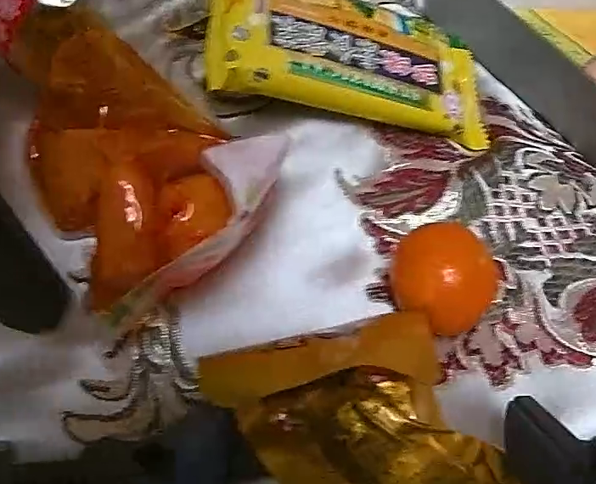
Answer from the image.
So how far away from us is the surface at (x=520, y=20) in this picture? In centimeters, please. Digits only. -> 27.6
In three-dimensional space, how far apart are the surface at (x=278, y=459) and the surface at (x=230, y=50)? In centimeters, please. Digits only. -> 12.9
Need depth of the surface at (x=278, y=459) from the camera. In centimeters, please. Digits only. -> 13.6
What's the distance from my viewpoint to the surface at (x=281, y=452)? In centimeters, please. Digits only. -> 13.6
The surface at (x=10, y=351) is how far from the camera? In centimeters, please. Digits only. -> 14.2
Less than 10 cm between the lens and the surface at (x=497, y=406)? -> no
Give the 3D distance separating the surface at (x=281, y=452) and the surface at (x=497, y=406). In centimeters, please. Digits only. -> 7.3
